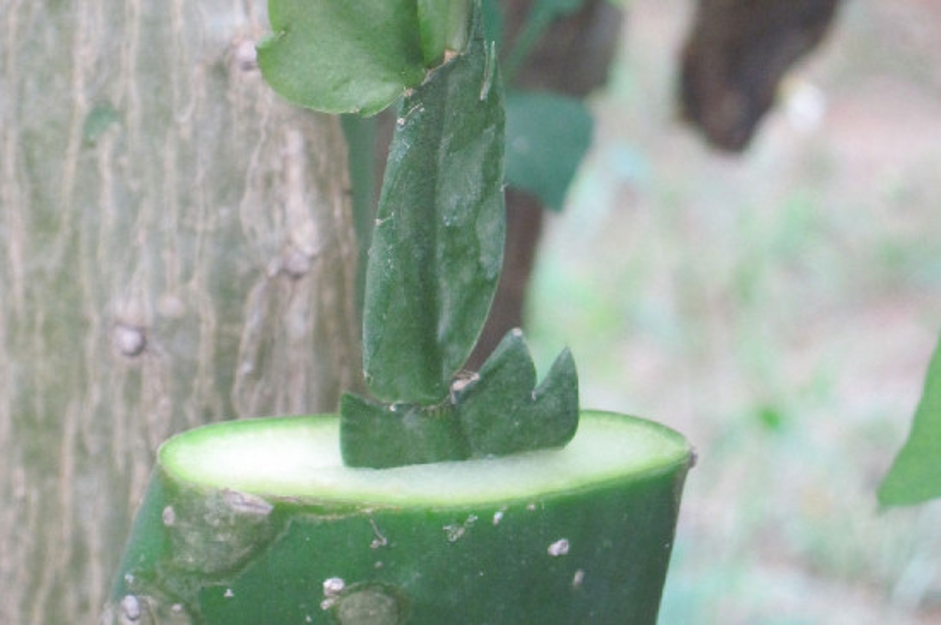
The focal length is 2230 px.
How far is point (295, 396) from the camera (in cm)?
35.4
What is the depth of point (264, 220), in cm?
34.5
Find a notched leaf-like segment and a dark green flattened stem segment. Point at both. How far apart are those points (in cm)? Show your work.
Notched leaf-like segment: at (435, 233), depth ≈ 26.4 cm
Dark green flattened stem segment: at (401, 541), depth ≈ 25.9 cm
Gap across the image ≈ 3.6 cm
Depth gap = 26.4 - 25.9 = 0.5 cm
Total distance = √(gap across the image² + depth gap²) = √(3.6² + 0.5²) = 3.6 cm
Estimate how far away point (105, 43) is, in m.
0.341
